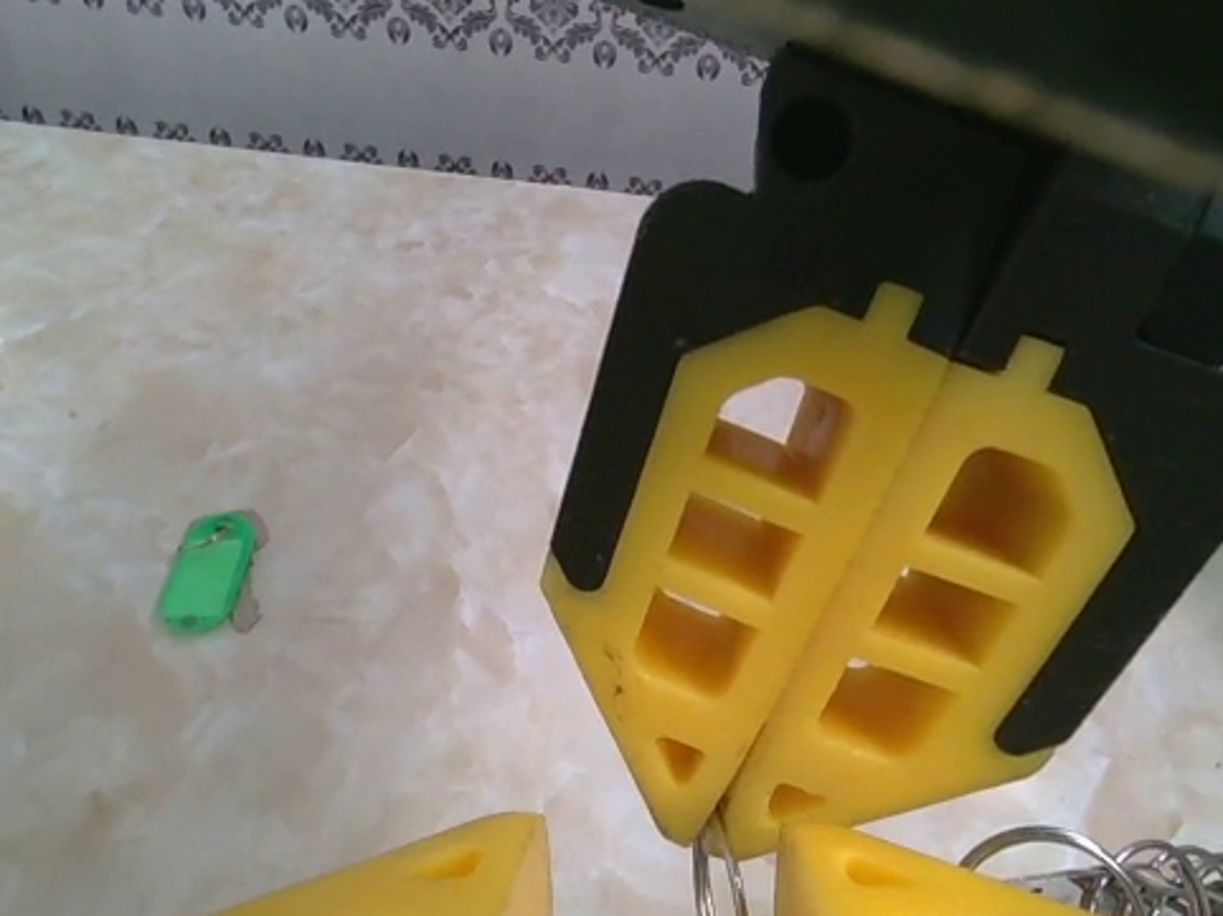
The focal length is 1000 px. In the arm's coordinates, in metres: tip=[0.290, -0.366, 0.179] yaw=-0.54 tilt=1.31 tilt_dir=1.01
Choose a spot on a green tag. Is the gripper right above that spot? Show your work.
Green tag: at (209, 569)
Spot straight below the gripper: below the image
Gap right in the image ~ -0.135 m
Gap up in the image ~ 0.176 m
Image right, in the arm's axes = (cos(yaw), sin(yaw)) = (cos(-0.54), sin(-0.54)) = (0.858, -0.514)
Image up, in the arm's axes = (-sin(yaw), cos(yaw)) = (0.514, 0.858)
Move = gap right * image right + gap up * image up = -0.135 * (0.858, -0.514) + 0.176 * (0.514, 0.858) = (-0.025, 0.220) m
Target = tip + move = (0.290, -0.366) + (-0.025, 0.220) = (0.265, -0.146) m
Length of the move = sqrt((-0.025)**2 + 0.220**2) = 0.221 m
Lined up (within 0.02 m)? 0.221 >= 0.02, so no
